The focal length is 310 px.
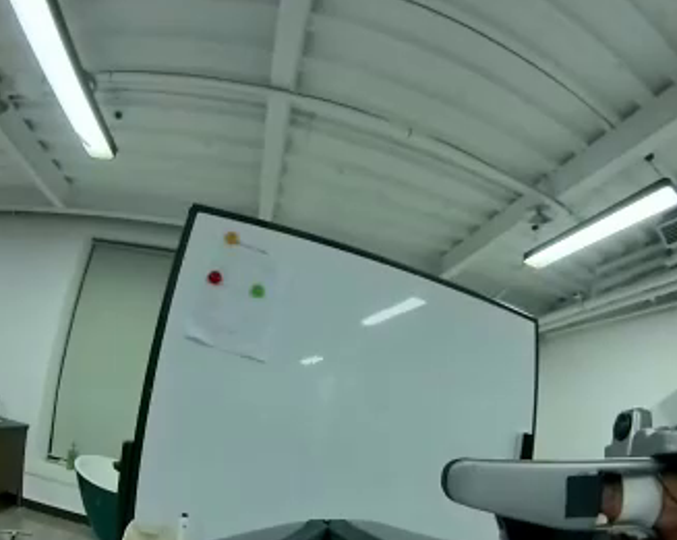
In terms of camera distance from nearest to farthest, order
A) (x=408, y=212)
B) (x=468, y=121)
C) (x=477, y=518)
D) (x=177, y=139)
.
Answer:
(x=477, y=518)
(x=468, y=121)
(x=177, y=139)
(x=408, y=212)

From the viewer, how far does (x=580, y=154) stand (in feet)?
5.711

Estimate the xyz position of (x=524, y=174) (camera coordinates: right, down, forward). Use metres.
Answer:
(1.247, -0.706, 2.052)

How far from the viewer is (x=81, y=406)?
2082mm

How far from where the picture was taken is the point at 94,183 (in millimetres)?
2504

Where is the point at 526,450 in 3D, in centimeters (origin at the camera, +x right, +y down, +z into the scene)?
(66.2, 56.8, 85.3)

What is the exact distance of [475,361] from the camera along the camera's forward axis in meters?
0.923

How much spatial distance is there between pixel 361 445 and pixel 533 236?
8.382ft

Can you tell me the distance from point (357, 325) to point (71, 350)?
114.77 inches

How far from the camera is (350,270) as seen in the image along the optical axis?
2.849ft

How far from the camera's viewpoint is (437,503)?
0.684 meters

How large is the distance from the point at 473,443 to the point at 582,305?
2.703 m

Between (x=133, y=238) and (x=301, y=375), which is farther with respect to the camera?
(x=133, y=238)

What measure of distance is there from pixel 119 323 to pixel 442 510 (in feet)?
9.698

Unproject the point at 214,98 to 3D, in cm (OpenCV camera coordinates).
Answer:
(-72.2, -108.2, 184.3)

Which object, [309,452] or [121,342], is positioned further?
[121,342]

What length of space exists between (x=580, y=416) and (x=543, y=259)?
188.9cm

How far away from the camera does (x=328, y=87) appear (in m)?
1.758

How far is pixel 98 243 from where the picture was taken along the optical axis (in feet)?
9.014

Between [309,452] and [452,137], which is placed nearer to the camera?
[309,452]

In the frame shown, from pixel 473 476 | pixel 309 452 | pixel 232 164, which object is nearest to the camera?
pixel 473 476

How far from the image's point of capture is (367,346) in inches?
31.38

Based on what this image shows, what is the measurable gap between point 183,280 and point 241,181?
79.75 inches
